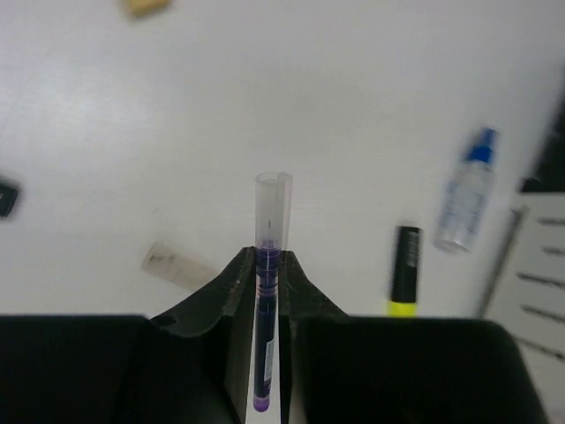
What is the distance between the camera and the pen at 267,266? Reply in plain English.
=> The camera is separated from the pen at 267,266 by 13.9 cm.
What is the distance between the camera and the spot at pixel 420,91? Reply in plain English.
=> The camera is separated from the spot at pixel 420,91 by 33.8 cm.
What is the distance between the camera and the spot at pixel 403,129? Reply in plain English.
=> The camera is separated from the spot at pixel 403,129 by 33.2 cm.
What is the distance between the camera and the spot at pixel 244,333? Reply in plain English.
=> The camera is separated from the spot at pixel 244,333 by 10.5 cm.
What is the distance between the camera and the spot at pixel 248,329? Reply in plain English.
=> The camera is separated from the spot at pixel 248,329 by 11.7 cm.
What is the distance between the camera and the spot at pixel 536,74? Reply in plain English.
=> The camera is separated from the spot at pixel 536,74 by 39.6 cm.
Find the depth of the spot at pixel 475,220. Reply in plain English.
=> The distance between the lens and the spot at pixel 475,220 is 33.6 cm.
